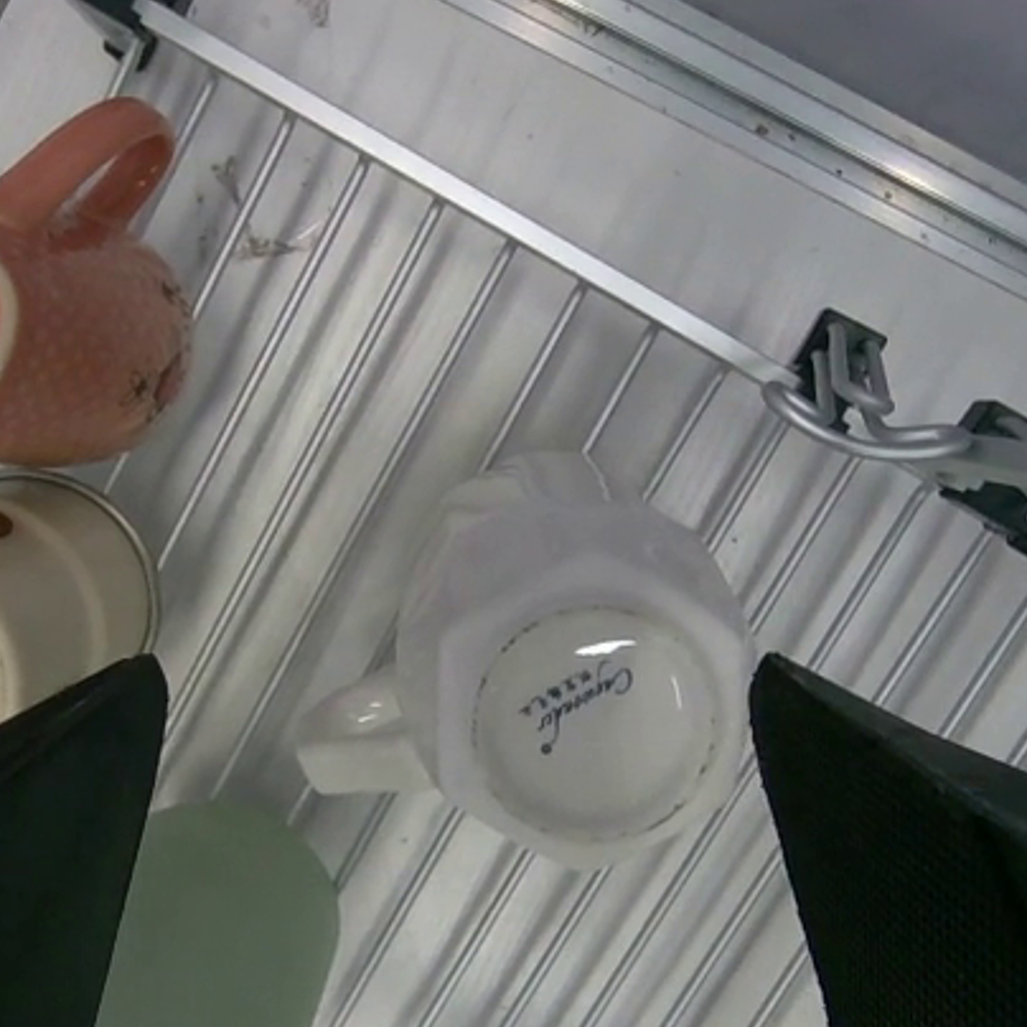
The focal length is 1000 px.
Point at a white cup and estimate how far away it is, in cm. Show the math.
Position in the image: (560, 690)
Edge pixels: (478, 814), (669, 520)
Apparent size = sqrt((669 - 478)**2 + (814 - 520)**2) = 351 px
Real size ~ 7.0 cm
Depth = focal length * real size / apparent size = 1000 * 7.0 / 351 = 19.9 cm
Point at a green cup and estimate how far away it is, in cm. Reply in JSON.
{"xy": [227, 931], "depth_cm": 25.6}
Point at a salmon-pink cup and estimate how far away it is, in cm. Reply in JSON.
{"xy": [1, 321], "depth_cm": 20.0}
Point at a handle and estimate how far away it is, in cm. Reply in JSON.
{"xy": [120, 136], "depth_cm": 22.9}
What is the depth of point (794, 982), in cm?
37.0
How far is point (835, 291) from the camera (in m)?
0.331
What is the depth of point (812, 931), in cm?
12.8
